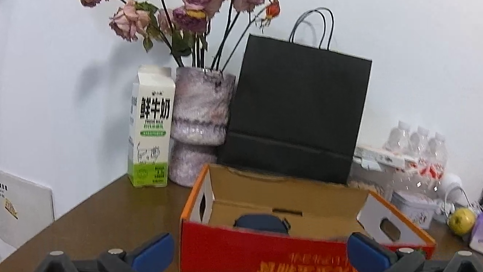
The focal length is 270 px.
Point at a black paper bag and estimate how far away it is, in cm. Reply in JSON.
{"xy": [297, 104], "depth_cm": 52.0}
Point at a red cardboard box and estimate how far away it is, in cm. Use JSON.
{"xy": [321, 213], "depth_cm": 52.8}
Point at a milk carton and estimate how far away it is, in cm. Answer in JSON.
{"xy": [152, 99], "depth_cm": 46.8}
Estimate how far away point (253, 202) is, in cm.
51.2
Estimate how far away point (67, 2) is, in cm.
54.8
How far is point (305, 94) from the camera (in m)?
0.514
